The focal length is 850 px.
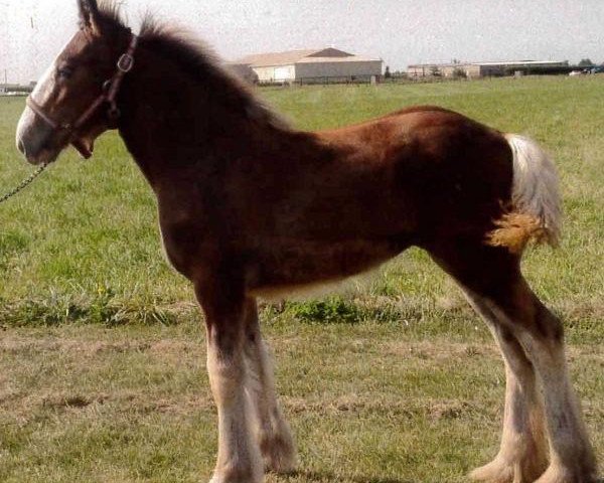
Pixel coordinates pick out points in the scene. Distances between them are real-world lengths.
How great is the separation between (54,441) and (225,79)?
252 centimetres

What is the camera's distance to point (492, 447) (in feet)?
16.8

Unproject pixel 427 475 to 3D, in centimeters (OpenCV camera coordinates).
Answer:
(72, 134, 485)

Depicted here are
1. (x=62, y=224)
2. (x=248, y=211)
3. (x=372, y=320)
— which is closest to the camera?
(x=248, y=211)

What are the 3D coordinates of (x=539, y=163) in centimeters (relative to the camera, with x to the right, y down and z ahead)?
(119, -39, 426)

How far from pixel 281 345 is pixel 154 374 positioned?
1.13m

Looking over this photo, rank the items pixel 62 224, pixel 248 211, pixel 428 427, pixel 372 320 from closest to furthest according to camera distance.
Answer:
pixel 248 211 < pixel 428 427 < pixel 372 320 < pixel 62 224

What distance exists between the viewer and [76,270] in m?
9.11

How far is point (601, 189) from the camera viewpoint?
13.6 m

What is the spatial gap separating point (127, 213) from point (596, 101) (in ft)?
109

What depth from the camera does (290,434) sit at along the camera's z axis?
4.96 meters

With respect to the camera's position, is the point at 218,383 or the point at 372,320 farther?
the point at 372,320

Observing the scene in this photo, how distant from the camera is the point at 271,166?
436 cm

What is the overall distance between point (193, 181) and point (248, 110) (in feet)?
1.68

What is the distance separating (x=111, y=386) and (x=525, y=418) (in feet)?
9.98

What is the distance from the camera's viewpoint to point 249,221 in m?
4.29

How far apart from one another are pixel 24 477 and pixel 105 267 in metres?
4.56

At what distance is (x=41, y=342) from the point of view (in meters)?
7.14

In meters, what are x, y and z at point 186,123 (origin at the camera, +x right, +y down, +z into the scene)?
(-0.60, -0.62, 4.42)

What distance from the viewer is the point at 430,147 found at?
4.29 m

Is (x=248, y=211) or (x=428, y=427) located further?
(x=428, y=427)

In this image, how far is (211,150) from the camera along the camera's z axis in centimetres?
439

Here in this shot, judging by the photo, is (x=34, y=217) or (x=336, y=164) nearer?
(x=336, y=164)
